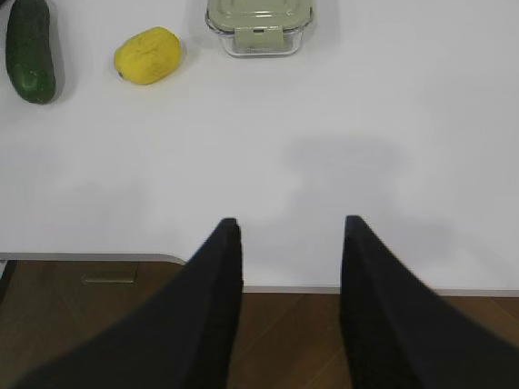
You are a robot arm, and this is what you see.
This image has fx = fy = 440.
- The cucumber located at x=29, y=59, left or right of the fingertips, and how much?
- 24cm left to line up with the cucumber located at x=29, y=59.
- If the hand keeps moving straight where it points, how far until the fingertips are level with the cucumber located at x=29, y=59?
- I'd say 34cm.
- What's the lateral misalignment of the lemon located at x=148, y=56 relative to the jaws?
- My estimate is 13cm left.
